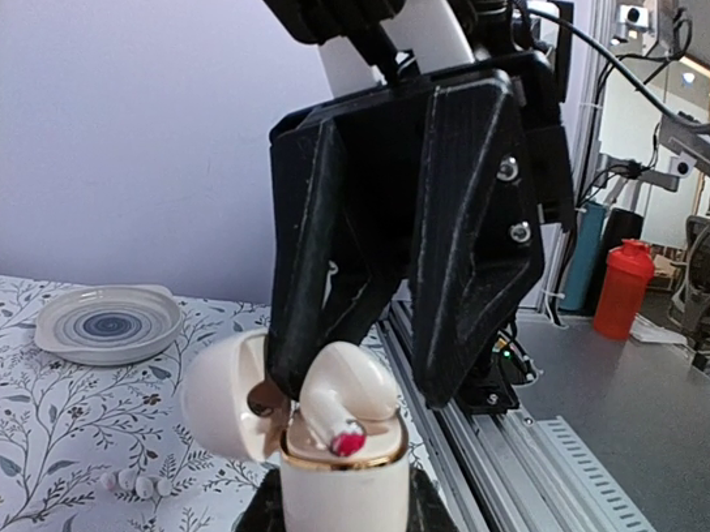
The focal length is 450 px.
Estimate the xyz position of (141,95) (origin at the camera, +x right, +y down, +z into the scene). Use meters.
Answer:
(-0.315, -0.253, 0.576)

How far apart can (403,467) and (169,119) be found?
2.122 ft

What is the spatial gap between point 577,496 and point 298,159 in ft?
1.207

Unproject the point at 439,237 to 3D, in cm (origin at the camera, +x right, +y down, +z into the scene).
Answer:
(1.8, -0.6, 9.4)

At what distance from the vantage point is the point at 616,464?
1.180 ft

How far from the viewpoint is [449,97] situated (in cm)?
11.2

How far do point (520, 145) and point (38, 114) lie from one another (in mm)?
733

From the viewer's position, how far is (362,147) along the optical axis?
13.8cm

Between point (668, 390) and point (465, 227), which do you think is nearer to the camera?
point (465, 227)

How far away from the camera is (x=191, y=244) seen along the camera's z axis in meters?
0.653

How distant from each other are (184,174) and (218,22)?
232 millimetres

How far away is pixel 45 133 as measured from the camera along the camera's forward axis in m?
0.566

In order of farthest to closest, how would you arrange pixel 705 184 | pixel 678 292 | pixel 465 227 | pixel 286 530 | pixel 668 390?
pixel 705 184 > pixel 678 292 > pixel 668 390 > pixel 465 227 > pixel 286 530

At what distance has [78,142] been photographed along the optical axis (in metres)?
0.581

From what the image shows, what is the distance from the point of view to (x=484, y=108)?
10.5cm

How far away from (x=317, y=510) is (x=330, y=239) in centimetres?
7.3

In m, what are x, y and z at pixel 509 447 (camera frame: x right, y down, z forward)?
(0.149, 0.174, 0.385)

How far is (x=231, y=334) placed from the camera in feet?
1.774

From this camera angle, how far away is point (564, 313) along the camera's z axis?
77.9cm

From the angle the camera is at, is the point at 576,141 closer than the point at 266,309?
No

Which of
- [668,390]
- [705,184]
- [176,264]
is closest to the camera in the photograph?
[668,390]

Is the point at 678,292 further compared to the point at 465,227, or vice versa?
the point at 678,292

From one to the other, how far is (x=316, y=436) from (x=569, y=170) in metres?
0.121
